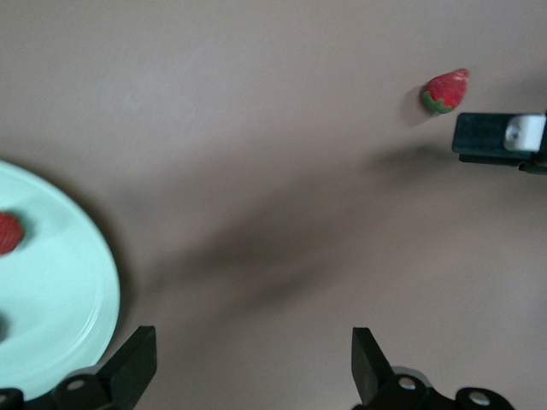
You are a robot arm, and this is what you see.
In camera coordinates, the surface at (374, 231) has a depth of 31.1 cm.
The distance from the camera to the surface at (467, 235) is 33.4 cm.
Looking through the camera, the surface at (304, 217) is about 29.3 cm away.
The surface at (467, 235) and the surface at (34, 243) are 38.5 cm apart.
